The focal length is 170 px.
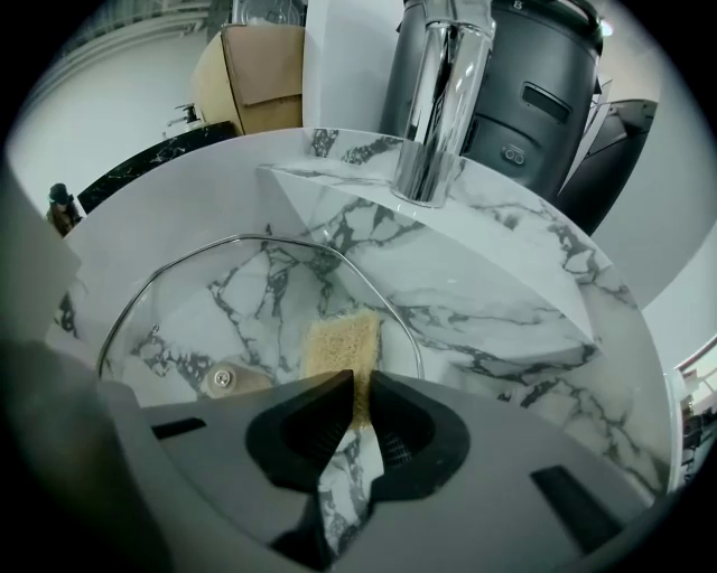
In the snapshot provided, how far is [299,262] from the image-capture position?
24.5 cm

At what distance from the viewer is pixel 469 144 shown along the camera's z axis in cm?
28.6

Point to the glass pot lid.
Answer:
(242, 307)

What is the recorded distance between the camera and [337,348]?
11.7 cm

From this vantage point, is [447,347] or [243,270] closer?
[447,347]

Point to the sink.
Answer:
(515,302)

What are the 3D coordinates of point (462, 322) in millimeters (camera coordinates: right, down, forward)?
(85, 29, 129)

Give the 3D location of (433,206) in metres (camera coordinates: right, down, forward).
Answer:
(0.056, -0.064, 0.118)

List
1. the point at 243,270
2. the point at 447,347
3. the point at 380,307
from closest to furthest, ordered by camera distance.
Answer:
the point at 447,347
the point at 380,307
the point at 243,270

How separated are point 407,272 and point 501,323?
0.275ft

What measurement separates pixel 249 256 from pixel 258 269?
0.034m

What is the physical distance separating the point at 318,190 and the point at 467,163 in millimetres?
135

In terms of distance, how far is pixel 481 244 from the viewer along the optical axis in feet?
0.316

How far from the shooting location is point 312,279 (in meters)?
0.228

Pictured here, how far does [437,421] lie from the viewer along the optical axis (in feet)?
0.164

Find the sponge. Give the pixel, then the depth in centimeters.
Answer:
(342, 339), 11.9 centimeters

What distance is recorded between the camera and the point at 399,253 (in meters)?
0.128

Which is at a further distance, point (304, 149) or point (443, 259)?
point (304, 149)

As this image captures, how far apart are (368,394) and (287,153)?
0.293 metres

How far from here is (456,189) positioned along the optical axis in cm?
13.4
